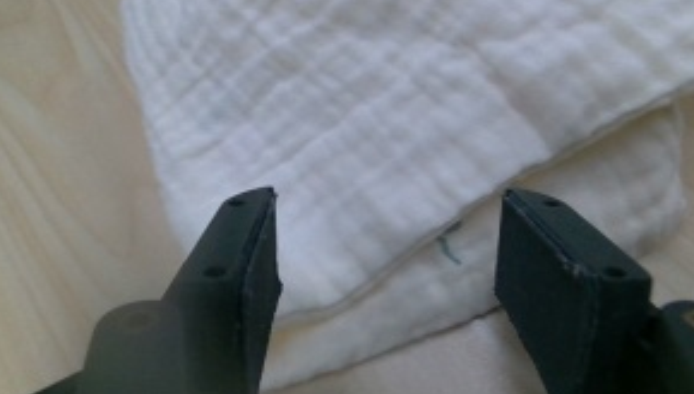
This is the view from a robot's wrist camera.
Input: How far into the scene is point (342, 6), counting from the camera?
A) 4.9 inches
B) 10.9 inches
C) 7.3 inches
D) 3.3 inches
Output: A) 4.9 inches
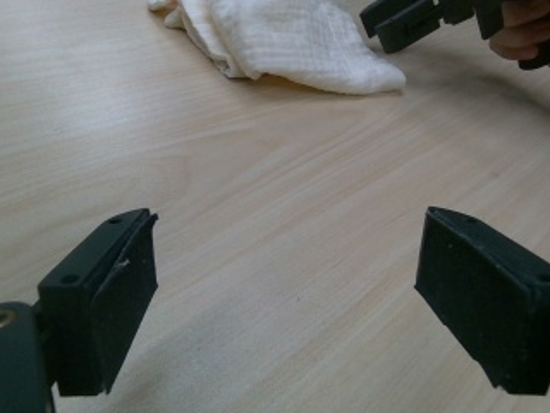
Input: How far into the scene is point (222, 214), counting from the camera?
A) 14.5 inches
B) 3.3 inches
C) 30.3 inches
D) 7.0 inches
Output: D) 7.0 inches
